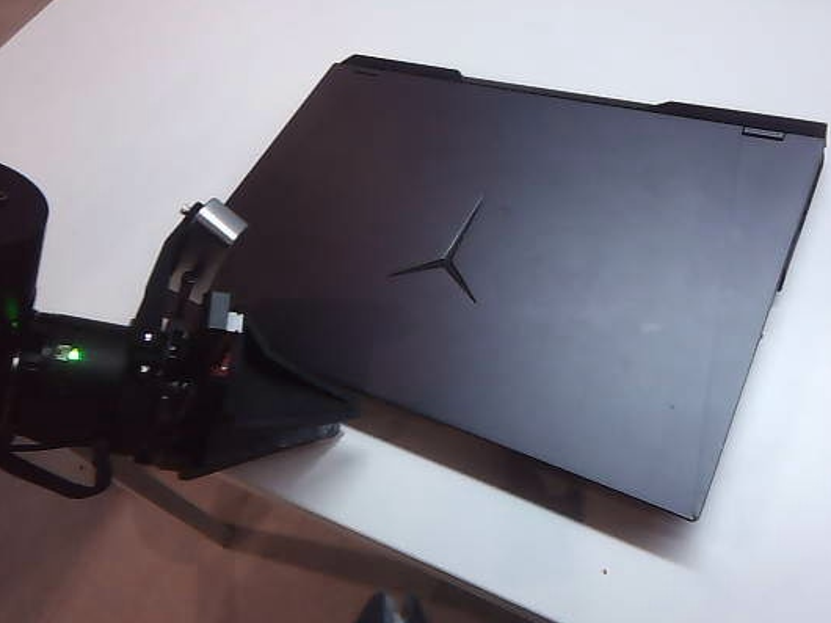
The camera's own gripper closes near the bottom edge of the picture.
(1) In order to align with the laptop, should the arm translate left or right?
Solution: Confirmed: right.
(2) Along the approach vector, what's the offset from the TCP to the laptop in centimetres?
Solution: About 30.7 cm along the axis.
